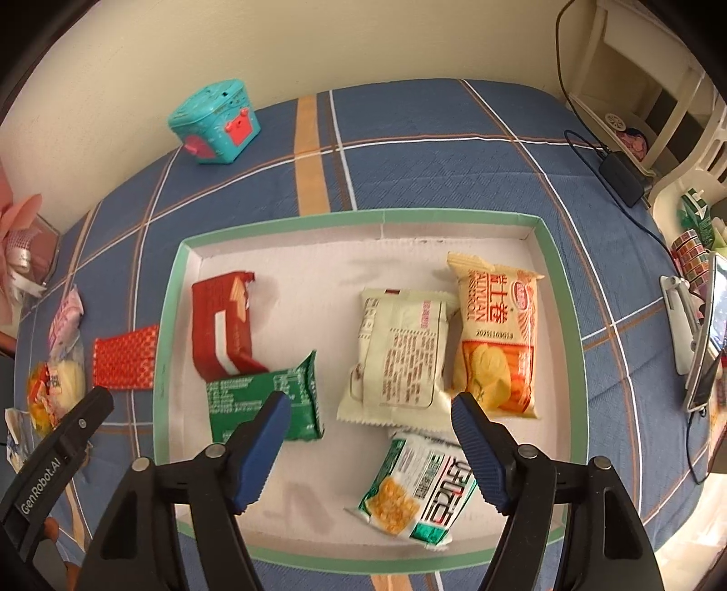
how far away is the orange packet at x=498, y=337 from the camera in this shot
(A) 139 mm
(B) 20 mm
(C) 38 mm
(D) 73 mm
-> (A) 139 mm
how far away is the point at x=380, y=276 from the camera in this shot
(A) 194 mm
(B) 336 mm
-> (A) 194 mm
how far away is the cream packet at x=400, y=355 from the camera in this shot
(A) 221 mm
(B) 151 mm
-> (B) 151 mm
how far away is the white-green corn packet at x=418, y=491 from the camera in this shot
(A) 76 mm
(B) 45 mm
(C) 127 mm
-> (C) 127 mm
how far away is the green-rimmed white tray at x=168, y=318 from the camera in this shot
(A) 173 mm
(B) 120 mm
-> (A) 173 mm
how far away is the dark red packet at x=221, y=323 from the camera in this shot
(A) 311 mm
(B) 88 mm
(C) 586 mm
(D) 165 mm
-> (D) 165 mm
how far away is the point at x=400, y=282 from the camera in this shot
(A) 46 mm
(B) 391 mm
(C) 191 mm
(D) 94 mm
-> (C) 191 mm
